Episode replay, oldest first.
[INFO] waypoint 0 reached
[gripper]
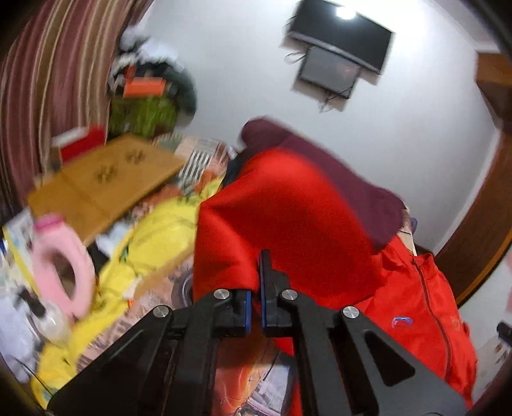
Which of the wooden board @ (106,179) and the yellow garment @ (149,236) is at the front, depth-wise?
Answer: the yellow garment
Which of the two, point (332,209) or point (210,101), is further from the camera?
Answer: point (210,101)
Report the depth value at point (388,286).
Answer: approximately 32.2 centimetres
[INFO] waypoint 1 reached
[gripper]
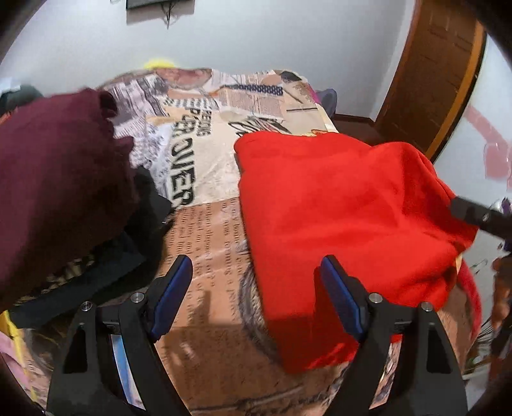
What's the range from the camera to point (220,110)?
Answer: approximately 45.3 centimetres
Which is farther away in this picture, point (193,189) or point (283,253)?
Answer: point (193,189)
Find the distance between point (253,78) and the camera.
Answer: approximately 52.1 centimetres
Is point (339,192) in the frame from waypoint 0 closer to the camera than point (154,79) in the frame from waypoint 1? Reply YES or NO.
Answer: YES
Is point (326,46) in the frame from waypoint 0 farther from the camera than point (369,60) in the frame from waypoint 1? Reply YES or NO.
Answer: NO
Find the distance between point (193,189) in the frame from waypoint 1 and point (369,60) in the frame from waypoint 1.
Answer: approximately 201.0 centimetres
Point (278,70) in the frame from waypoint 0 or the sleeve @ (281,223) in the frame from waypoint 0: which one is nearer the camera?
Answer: the sleeve @ (281,223) in the frame from waypoint 0
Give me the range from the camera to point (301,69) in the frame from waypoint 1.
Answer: approximately 122.1 centimetres
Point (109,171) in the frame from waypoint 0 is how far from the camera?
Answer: approximately 45.9 centimetres
